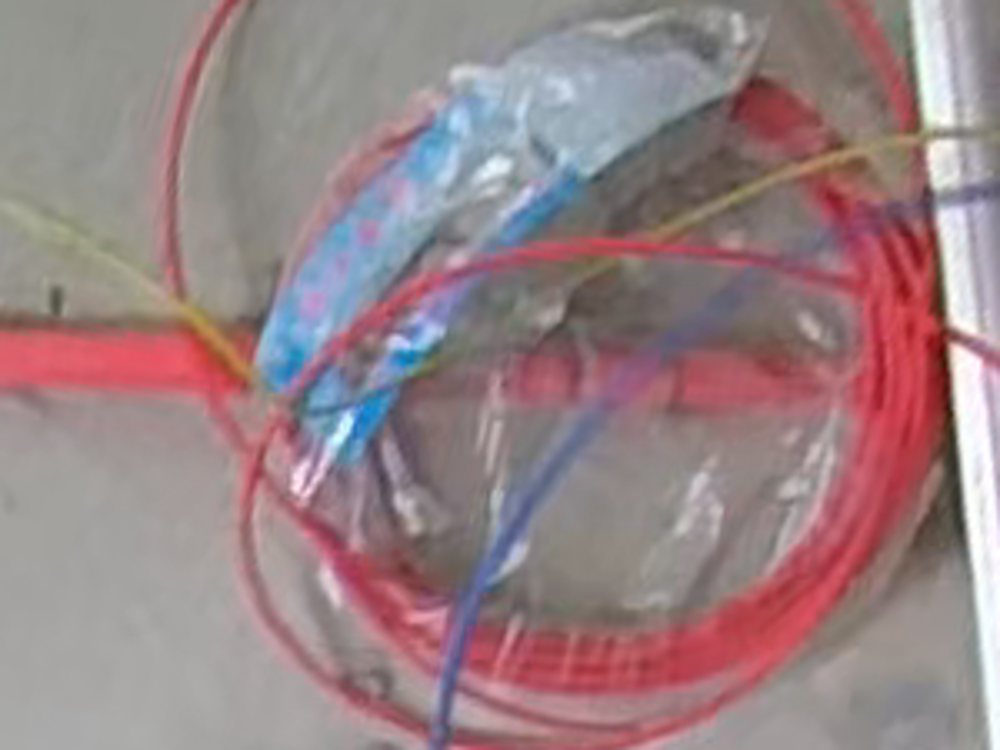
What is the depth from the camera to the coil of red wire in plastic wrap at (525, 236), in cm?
91.2
